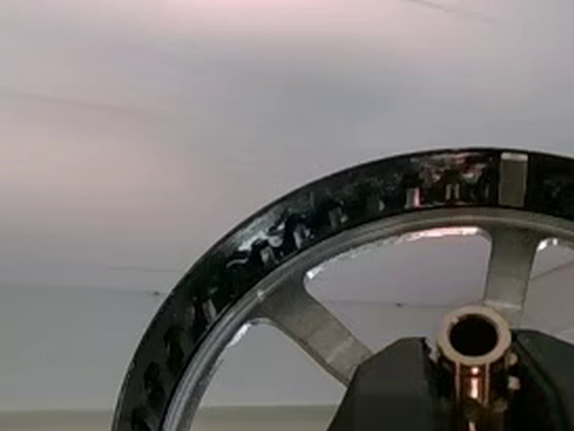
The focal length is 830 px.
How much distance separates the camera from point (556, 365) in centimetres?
8.5

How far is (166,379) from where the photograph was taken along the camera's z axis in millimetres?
122

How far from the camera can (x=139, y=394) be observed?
123mm

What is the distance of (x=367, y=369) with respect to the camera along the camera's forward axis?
8.4 centimetres

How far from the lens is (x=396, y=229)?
0.379 feet

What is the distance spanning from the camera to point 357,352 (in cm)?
12.3

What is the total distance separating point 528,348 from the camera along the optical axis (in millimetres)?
91

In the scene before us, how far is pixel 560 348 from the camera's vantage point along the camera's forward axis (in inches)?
3.58

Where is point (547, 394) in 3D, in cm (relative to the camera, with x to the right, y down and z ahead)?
(2.6, 1.8, 7.9)

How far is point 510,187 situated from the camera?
112 millimetres
